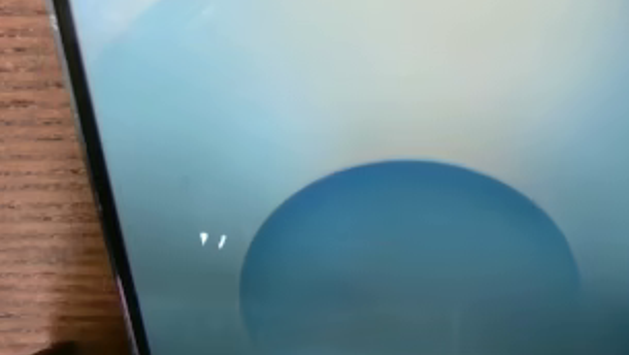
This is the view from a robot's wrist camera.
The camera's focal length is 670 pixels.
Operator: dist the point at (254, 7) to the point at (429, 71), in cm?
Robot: 2.0 centimeters
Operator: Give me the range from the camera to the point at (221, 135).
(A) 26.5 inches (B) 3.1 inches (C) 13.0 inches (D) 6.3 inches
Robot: B
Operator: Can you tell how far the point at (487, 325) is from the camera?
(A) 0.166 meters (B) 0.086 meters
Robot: B
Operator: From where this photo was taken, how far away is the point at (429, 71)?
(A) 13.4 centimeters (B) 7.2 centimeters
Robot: B
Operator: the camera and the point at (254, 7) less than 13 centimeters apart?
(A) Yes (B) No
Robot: A
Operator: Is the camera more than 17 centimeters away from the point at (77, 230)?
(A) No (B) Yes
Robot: A
